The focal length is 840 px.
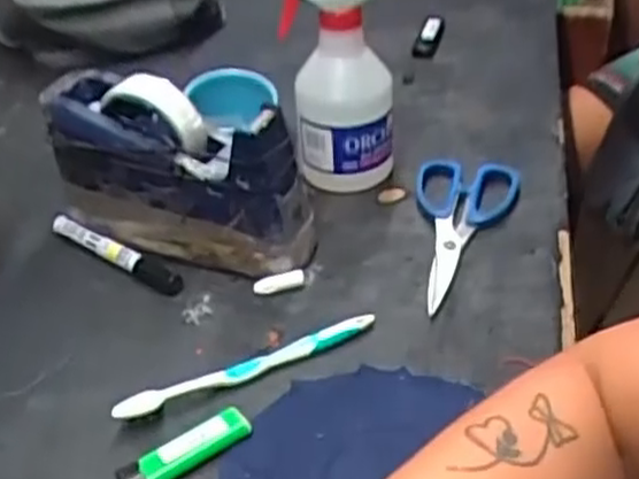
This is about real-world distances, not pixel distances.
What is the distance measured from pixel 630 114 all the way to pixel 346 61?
1.276ft

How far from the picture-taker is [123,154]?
0.613 meters

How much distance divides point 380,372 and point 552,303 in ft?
0.443

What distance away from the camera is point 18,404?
54.3cm

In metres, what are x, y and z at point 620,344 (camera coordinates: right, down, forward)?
(0.129, 0.045, 0.358)

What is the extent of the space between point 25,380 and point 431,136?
41.0 centimetres

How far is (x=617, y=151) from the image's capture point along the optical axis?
93.6cm

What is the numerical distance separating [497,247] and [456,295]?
7.0 centimetres

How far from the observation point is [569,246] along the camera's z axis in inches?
25.12

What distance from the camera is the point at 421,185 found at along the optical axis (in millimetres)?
693

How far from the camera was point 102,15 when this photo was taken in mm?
920

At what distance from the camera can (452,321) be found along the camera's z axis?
576 mm

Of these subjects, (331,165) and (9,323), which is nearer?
(9,323)

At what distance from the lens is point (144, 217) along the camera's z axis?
0.638 meters

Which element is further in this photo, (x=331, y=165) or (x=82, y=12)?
(x=82, y=12)

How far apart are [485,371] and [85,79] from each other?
376 millimetres

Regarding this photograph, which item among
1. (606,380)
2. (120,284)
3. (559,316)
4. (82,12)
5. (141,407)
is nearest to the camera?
(606,380)

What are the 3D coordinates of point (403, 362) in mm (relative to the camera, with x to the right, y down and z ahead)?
(55, 80, 548)

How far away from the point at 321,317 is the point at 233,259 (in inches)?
3.22

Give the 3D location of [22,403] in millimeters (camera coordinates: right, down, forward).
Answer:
(-191, 106, 544)

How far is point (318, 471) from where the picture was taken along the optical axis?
0.482 metres

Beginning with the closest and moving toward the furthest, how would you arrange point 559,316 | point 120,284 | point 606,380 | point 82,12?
point 606,380
point 559,316
point 120,284
point 82,12
